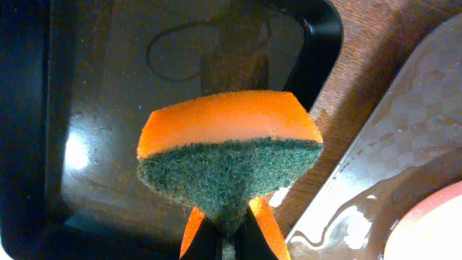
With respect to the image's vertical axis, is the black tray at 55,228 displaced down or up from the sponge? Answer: Down.
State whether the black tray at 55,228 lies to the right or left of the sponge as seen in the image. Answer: Left.
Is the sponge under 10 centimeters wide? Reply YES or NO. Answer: YES.
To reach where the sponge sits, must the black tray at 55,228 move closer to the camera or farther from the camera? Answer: Closer.
